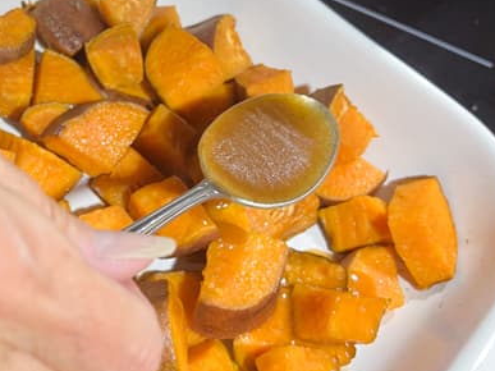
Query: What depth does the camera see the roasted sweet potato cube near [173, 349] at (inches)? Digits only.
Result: 17.4
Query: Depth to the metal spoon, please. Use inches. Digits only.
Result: 18.1
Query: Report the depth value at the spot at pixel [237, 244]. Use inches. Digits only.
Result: 18.0
